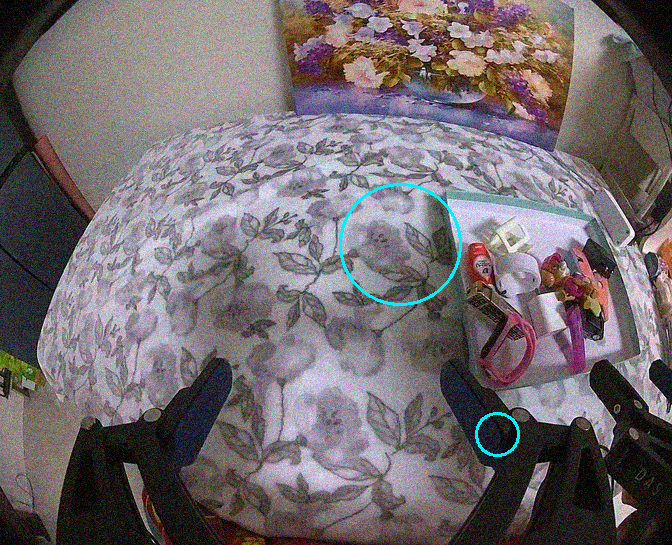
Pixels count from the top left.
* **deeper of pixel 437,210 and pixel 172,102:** pixel 172,102
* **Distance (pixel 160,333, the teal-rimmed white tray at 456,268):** 0.349 metres
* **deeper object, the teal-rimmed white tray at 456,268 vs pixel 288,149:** pixel 288,149
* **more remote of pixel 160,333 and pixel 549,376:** pixel 160,333
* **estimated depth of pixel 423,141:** 0.397 metres
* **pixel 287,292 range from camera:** 0.272 metres
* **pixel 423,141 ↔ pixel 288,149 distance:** 0.238 metres
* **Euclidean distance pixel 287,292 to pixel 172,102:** 0.694 metres
